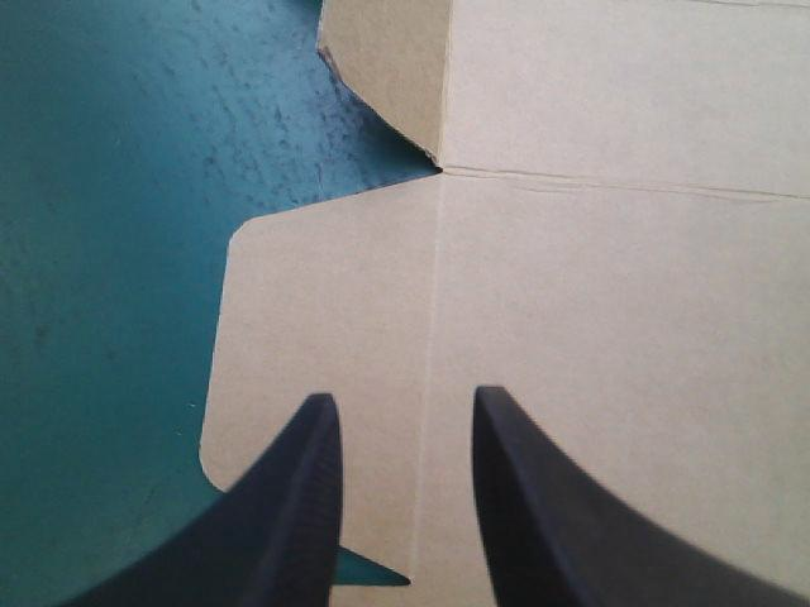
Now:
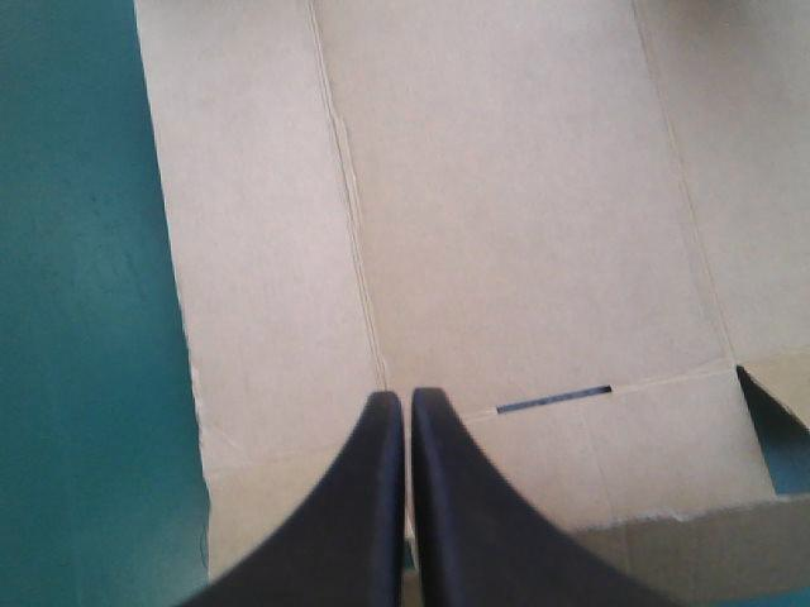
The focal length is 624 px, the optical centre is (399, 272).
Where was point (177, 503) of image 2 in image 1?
out of view
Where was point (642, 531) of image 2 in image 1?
out of view
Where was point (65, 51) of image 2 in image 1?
out of view
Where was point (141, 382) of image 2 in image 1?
out of view
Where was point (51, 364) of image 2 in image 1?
out of view
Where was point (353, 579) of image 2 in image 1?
on the gripper
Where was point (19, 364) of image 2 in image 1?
out of view
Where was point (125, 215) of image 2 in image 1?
out of view
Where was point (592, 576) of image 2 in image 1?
on the gripper
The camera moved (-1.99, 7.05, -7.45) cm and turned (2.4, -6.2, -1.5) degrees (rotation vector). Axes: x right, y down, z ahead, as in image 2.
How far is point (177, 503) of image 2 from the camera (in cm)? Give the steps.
In image 1: out of view, so can't triangulate
Estimated depth ~ 34.5 cm
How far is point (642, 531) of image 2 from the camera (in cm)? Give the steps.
In image 1: out of view, so can't triangulate
Estimated depth ~ 31.4 cm
